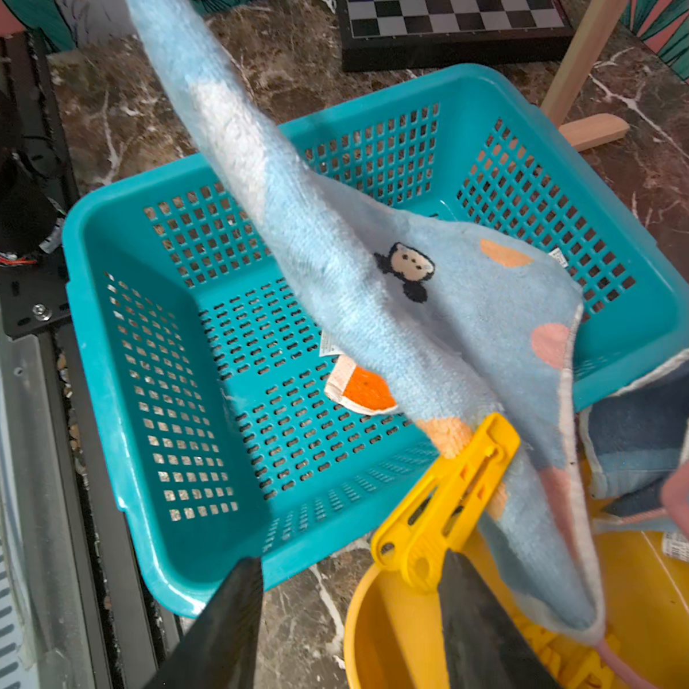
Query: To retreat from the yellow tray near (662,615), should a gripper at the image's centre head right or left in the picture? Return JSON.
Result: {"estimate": "left"}
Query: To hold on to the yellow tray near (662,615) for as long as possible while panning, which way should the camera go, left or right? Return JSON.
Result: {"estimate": "right"}
